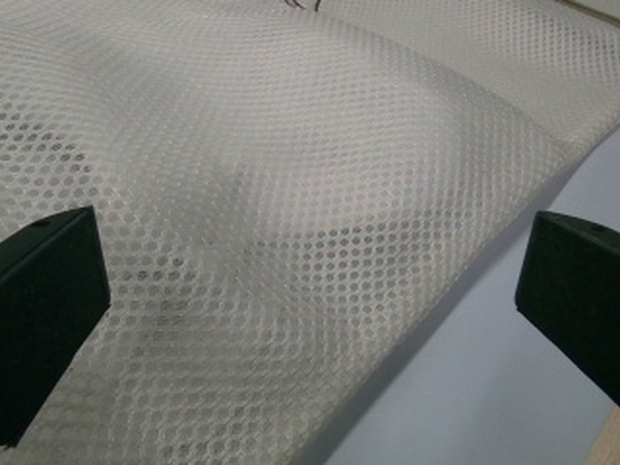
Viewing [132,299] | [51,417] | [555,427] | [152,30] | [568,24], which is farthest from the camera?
[568,24]

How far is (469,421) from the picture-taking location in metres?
0.15

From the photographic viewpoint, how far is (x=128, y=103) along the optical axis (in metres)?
0.17

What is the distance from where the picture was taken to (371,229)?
15.4 cm

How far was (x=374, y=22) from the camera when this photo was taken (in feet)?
0.84

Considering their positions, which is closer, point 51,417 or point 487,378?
point 51,417

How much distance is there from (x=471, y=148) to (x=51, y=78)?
0.17 m

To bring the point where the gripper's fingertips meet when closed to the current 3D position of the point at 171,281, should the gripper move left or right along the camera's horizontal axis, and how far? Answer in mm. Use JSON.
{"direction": "left", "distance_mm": 46}

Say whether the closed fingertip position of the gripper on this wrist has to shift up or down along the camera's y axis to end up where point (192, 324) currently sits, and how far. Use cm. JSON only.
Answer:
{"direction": "down", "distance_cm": 2.6}

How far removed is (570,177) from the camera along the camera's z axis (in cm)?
20.8

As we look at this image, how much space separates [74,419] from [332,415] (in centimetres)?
7.1

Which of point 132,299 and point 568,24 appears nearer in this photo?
point 132,299

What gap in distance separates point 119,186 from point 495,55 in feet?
0.73

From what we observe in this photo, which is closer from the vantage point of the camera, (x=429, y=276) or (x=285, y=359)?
(x=285, y=359)

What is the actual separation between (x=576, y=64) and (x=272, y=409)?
0.856ft

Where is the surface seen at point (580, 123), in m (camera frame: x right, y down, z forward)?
(0.137, -0.056, 0.222)

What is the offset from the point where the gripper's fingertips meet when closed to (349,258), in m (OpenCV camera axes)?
(0.011, 0.007, 0.037)

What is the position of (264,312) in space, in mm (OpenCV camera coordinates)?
(-15, 26, 134)

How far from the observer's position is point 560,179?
20.2cm

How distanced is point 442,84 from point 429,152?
0.04 meters

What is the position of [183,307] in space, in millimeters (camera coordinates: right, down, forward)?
(-40, 23, 129)

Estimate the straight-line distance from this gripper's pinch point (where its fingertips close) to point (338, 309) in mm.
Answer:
38

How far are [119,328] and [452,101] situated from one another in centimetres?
15.9

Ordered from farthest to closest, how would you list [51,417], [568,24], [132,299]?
1. [568,24]
2. [132,299]
3. [51,417]

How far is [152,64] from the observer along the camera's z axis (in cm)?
18.4

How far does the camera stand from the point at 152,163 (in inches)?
5.85

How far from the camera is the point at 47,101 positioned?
15.2 cm
